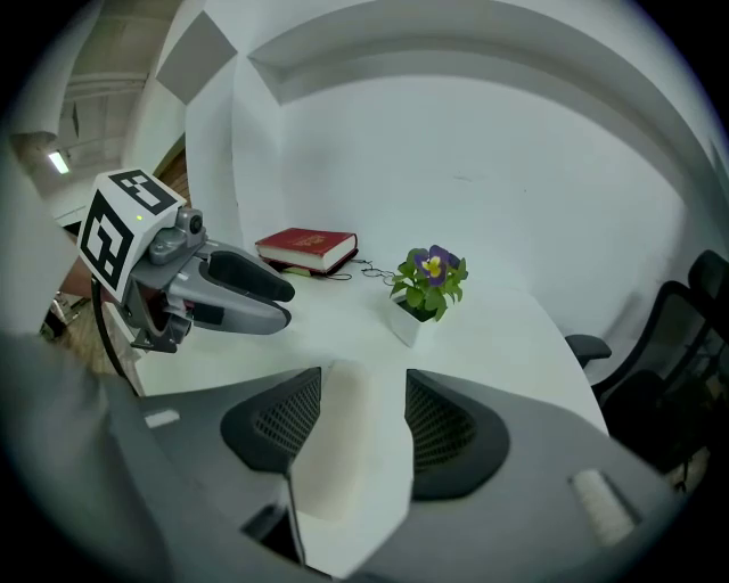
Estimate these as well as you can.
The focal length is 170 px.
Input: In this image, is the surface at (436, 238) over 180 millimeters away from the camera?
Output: Yes.
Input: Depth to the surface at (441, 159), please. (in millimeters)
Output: 333 millimeters.
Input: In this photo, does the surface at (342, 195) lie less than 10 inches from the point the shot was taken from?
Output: No.
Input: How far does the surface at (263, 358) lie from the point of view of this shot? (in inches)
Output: 9 inches.
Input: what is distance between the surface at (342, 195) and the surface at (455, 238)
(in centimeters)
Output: 34 centimeters.
